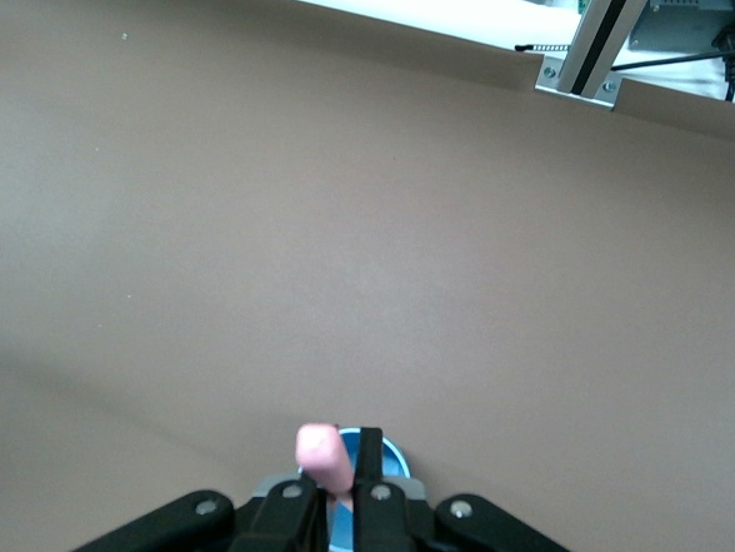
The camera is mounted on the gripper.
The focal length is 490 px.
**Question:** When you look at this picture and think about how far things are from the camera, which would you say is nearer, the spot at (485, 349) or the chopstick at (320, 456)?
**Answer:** chopstick at (320, 456)

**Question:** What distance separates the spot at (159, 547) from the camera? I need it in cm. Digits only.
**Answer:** 9.7

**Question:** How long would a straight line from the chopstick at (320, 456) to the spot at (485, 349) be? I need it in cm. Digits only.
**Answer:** 34.0

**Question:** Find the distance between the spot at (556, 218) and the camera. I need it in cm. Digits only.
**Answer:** 45.2

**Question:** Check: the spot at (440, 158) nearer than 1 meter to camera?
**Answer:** yes

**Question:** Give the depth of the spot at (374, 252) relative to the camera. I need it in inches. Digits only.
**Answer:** 18.4

